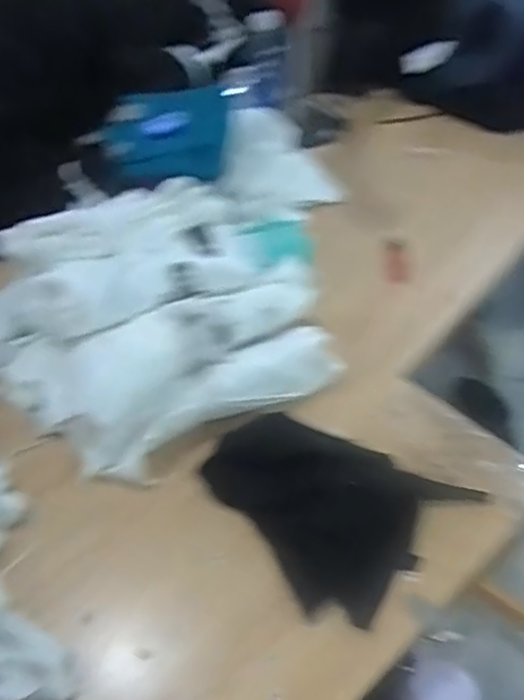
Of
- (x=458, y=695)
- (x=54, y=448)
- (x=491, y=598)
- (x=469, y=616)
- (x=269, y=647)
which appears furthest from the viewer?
(x=469, y=616)

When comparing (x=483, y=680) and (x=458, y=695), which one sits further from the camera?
(x=483, y=680)

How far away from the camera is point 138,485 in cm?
62.9

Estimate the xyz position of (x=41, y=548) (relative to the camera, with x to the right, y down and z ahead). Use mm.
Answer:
(-219, 199, 584)

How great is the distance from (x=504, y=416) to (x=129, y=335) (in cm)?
124.0

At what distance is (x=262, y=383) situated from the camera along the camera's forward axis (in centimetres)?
68.6

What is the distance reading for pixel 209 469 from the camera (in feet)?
2.044

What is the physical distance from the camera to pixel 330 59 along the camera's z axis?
3.860 feet

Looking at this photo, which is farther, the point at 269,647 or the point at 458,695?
the point at 458,695

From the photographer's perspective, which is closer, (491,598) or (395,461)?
(395,461)

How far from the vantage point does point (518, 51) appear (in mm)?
1178

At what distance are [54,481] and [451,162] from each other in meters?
0.992

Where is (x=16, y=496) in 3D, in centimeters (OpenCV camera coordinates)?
(-25.4, 15.4, 61.4)

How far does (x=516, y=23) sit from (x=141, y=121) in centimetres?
66.6

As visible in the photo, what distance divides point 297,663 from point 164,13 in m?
1.135

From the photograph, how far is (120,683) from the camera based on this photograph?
490 millimetres

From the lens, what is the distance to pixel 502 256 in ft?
3.068

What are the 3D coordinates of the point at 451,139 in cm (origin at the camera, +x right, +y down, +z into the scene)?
(35.7, -38.4, 126.7)

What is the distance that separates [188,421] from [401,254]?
473mm

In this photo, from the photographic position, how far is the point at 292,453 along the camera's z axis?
597 mm

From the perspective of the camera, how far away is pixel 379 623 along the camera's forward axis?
0.527 m

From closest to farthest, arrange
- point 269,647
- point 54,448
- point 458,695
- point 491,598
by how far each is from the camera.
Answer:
point 269,647
point 458,695
point 54,448
point 491,598

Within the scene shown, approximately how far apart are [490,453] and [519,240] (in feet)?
1.463
